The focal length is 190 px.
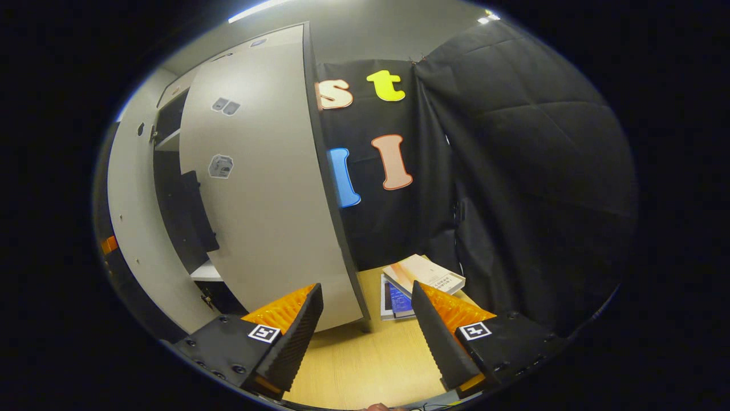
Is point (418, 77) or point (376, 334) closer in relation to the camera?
point (376, 334)

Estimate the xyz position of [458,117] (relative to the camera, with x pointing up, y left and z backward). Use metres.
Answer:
(0.506, -0.454, -0.688)

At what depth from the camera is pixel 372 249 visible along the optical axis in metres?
0.856

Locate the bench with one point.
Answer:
(365, 365)

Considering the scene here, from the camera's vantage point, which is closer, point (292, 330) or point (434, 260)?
point (292, 330)

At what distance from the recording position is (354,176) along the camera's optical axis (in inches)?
31.10

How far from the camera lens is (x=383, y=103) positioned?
81.6cm

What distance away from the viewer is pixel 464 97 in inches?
22.74

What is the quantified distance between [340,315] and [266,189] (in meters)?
0.352

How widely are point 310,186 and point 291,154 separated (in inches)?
2.72

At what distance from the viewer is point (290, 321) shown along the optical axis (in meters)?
0.081

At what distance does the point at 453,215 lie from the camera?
0.911 m

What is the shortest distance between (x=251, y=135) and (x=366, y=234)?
27.09 inches

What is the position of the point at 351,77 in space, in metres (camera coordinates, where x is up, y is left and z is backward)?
(0.847, 0.080, -0.759)

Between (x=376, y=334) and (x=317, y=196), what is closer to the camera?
(x=317, y=196)

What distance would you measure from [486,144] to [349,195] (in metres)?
0.647

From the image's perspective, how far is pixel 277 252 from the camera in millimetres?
288

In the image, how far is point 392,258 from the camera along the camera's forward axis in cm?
91.4
